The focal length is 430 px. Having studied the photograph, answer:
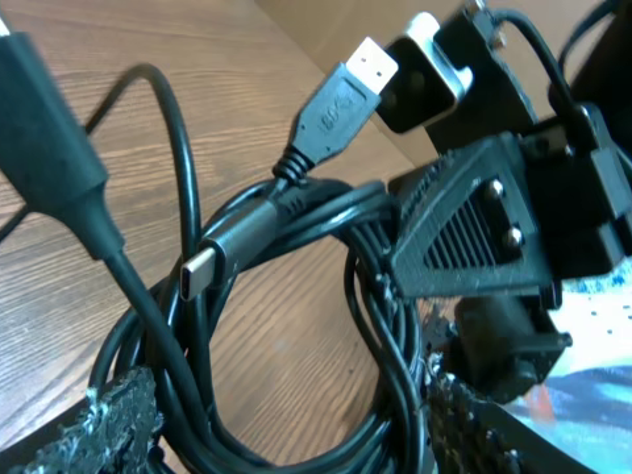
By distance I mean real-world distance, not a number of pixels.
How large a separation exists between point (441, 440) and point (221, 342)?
0.997 feet

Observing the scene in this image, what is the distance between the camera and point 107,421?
70 millimetres

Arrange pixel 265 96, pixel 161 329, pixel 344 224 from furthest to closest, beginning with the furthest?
1. pixel 265 96
2. pixel 344 224
3. pixel 161 329

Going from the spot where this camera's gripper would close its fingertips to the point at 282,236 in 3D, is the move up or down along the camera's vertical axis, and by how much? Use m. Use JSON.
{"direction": "up", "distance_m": 0.034}

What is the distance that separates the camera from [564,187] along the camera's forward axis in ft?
0.574

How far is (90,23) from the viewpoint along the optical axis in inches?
21.29

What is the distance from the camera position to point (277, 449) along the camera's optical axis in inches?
13.33

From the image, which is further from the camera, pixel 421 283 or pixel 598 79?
pixel 598 79

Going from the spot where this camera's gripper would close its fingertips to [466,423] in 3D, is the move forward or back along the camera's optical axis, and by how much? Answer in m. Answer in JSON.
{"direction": "back", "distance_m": 0.018}

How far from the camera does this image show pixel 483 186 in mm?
173

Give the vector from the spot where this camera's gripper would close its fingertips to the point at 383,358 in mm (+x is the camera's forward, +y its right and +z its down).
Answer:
(44, 27, 6)

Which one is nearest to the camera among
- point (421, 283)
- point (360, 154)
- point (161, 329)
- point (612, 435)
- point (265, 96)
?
point (161, 329)

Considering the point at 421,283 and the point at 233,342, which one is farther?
the point at 233,342

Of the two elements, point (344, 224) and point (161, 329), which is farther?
point (344, 224)

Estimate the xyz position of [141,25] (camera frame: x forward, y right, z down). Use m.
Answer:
(0.615, -0.257, -0.311)

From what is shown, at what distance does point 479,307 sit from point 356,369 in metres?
0.153

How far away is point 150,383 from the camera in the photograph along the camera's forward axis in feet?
0.298

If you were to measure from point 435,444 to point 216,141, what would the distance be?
1.676 ft

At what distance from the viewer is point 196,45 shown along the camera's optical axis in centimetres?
68.0

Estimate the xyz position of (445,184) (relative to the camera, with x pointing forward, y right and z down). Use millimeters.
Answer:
(166, 49, -20)

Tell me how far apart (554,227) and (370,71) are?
0.107 metres

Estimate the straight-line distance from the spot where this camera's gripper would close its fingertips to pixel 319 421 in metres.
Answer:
0.315

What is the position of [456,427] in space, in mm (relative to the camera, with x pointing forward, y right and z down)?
(81, 26, 36)

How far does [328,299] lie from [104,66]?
0.386m

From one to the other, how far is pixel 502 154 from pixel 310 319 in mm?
314

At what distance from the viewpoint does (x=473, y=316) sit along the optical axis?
36.0 centimetres

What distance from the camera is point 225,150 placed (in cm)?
54.9
